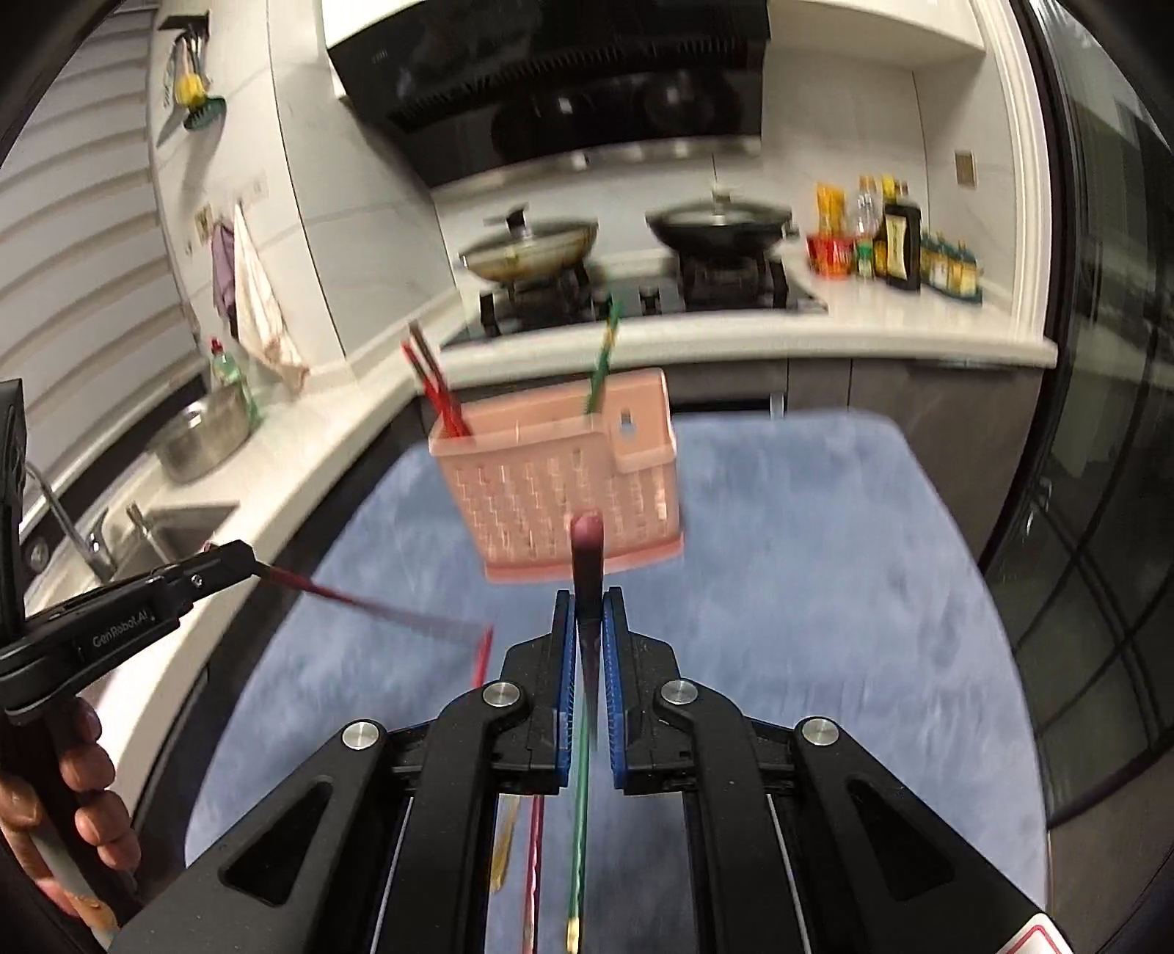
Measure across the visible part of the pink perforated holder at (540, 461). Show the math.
True span ≈ 17.9 cm
Edges: (455, 502), (675, 461)
Apparent span = √((675 - 455)² + (502 - 461)²) = 224 px
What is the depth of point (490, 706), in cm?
7.1
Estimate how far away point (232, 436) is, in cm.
67.6
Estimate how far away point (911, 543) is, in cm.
34.6
